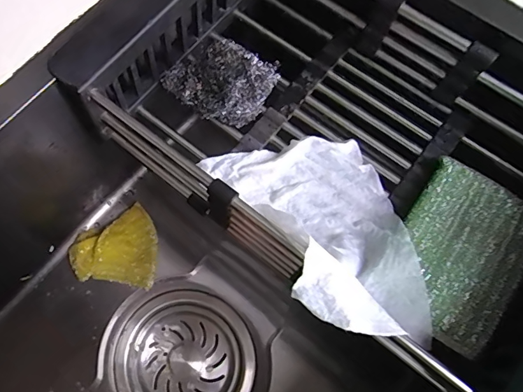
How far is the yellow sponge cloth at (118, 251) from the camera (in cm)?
45.6
